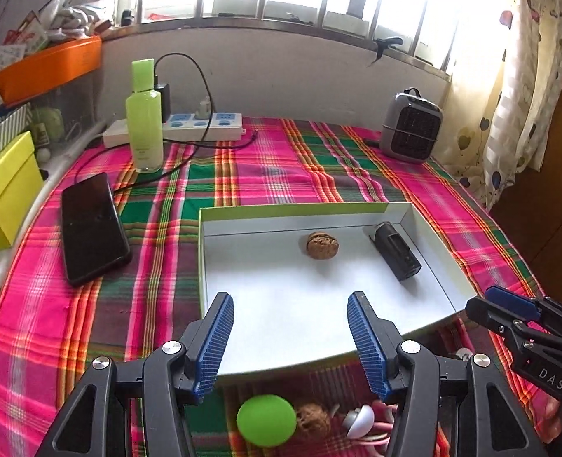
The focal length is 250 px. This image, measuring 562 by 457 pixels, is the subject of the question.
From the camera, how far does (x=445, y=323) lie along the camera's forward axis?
0.186 m

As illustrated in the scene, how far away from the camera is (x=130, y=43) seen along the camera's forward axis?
0.375m

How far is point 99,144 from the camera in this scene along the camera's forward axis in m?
0.365

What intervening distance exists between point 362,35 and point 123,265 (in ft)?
2.233

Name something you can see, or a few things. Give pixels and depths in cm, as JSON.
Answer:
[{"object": "green ball", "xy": [266, 420], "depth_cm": 11.1}]

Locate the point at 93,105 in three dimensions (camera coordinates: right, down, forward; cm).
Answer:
(-43.7, -28.5, 41.8)

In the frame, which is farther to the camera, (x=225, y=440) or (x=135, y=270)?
(x=135, y=270)

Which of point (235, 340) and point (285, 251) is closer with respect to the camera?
point (235, 340)

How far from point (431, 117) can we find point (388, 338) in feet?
1.510

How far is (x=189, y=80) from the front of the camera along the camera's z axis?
1.563 ft

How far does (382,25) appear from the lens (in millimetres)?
458

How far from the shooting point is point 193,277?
20.7 centimetres

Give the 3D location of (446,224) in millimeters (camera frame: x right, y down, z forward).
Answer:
(243, -6, 317)

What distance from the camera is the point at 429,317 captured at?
0.666 feet

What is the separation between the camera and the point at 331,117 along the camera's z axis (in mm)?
605

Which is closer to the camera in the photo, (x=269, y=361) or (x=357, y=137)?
(x=269, y=361)

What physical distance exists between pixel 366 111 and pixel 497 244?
1.543ft

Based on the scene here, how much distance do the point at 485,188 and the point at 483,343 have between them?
1.722 ft
